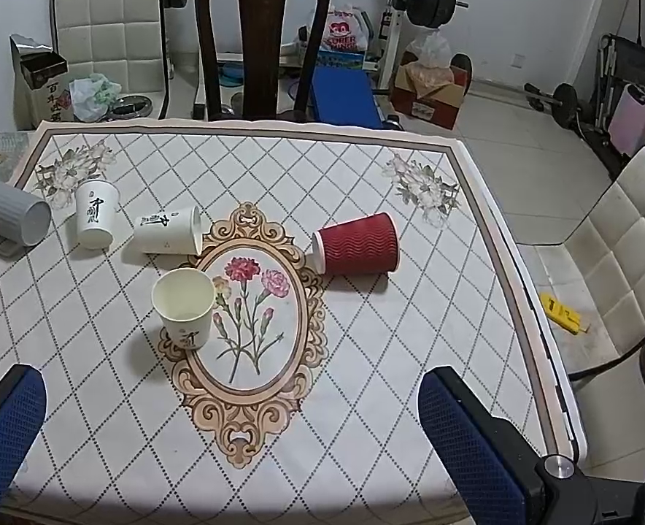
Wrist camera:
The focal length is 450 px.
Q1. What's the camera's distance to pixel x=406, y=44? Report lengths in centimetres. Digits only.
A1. 223

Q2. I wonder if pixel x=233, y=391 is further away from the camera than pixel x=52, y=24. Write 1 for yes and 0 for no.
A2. 0

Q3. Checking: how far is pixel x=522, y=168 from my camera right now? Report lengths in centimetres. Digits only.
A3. 231

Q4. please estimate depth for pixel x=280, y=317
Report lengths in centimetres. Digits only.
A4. 60

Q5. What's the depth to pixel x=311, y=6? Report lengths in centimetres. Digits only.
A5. 212

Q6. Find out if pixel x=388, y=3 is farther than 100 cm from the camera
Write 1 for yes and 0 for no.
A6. 1

